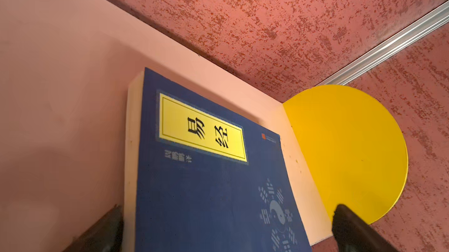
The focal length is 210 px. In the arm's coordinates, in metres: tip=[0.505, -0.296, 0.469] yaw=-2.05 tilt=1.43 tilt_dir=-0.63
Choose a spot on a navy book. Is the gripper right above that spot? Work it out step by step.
Navy book: at (215, 228)
Spot straight below the gripper: (185, 236)
Gap right in the picture ≈ 0.021 m
Gap up in the picture ≈ 0.010 m
Picture right, in the arm's axes = (cos(yaw), sin(yaw)) = (cos(-2.05), sin(-2.05)) = (-0.461, -0.887)
Picture up, in the arm's axes = (-sin(yaw), cos(yaw)) = (0.887, -0.461)
Move = gap right × picture right + gap up × picture up = 0.021 × (-0.461, -0.887) + 0.010 × (0.887, -0.461) = (-0.001, -0.023) m
Target = tip + move = (0.505, -0.296) + (-0.001, -0.023) = (0.504, -0.319) m
Distance to move = √((-0.001)² + (-0.023)²) = 0.023 m
Lined up (within 0.02 m)? 0.023 ≥ 0.02, so no
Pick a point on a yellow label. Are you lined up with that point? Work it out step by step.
Yellow label: at (189, 127)
Spot straight below the gripper: (185, 236)
Gap right in the picture ≈ -0.013 m
Gap up in the picture ≈ 0.059 m
Picture right, in the arm's axes = (cos(yaw), sin(yaw)) = (cos(-2.05), sin(-2.05)) = (-0.461, -0.887)
Picture up, in the arm's axes = (-sin(yaw), cos(yaw)) = (0.887, -0.461)
Move = gap right × picture right + gap up × picture up = -0.013 × (-0.461, -0.887) + 0.059 × (0.887, -0.461) = (0.058, -0.016) m
Target = tip + move = (0.505, -0.296) + (0.058, -0.016) = (0.563, -0.312) m
Distance to move = √(0.058² + (-0.016)²) = 0.060 m
Lined up (within 0.02 m)? 0.060 ≥ 0.02, so no
